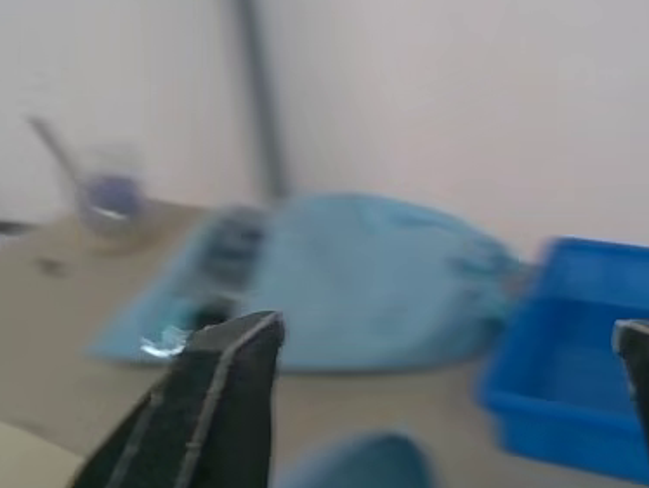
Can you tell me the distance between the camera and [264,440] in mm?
86

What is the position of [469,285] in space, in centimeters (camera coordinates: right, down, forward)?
(11.2, 3.3, 52.2)

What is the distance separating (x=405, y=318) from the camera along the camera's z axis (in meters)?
0.528

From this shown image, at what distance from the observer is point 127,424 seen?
6.9cm

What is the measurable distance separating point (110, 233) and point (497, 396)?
52.2cm

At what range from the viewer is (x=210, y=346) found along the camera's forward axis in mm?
82

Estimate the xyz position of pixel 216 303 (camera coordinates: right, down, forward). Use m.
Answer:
(-0.092, 0.052, 0.601)

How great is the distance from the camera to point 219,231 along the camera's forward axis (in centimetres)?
70.7

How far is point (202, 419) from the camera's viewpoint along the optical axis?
6.8 cm

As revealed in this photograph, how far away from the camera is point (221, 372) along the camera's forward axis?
0.075m

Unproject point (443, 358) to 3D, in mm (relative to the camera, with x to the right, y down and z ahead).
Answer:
(92, 89, 522)

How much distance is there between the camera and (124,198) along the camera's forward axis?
79.7 cm

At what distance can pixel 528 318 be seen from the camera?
20.08 inches
